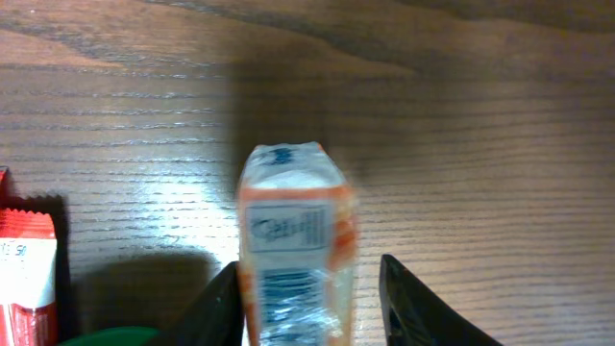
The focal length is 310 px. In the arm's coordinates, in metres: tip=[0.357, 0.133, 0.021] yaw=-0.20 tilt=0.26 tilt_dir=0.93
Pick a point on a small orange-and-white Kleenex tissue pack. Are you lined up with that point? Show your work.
Small orange-and-white Kleenex tissue pack: at (298, 220)
Spot straight below the gripper: (303, 285)
Offset right in the image ~ -0.003 m
Offset up in the image ~ 0.028 m
Image right, in the arm's axes = (cos(yaw), sin(yaw)) = (cos(-0.20), sin(-0.20)) = (0.980, -0.199)
Image up, in the arm's axes = (-sin(yaw), cos(yaw)) = (0.199, 0.980)
Move = offset right * image right + offset up * image up = -0.003 * (0.980, -0.199) + 0.028 * (0.199, 0.980) = (0.003, 0.028) m
Goal = tip + move = (0.357, 0.133) + (0.003, 0.028) = (0.360, 0.161) m
Distance to move = sqrt(0.003**2 + 0.028**2) = 0.028 m
Lined up (within 0.02 m)? 0.028 >= 0.02, so no
